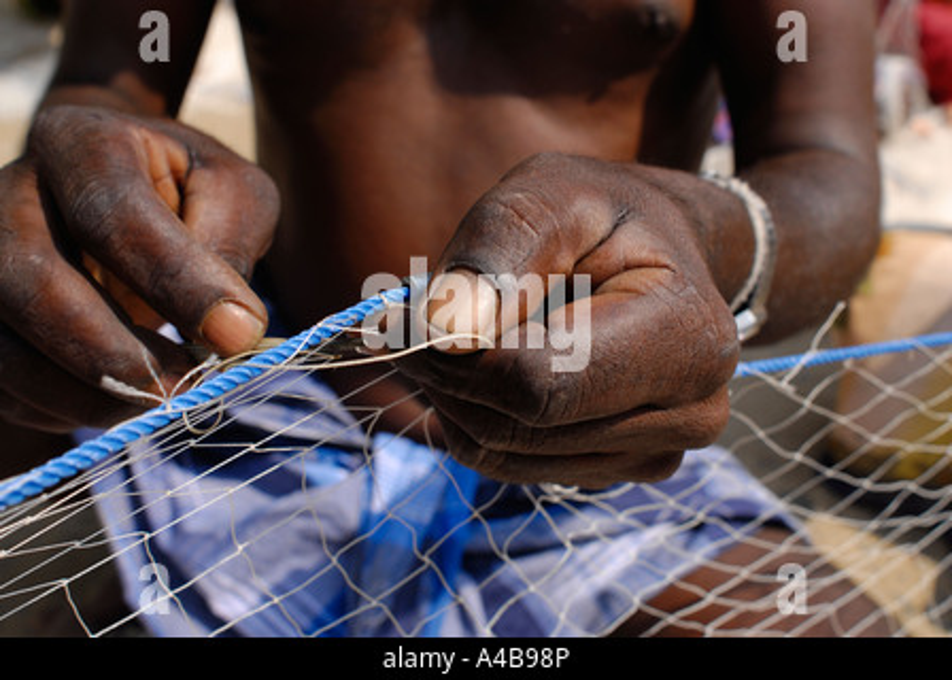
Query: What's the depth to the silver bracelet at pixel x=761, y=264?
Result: 45.7 cm
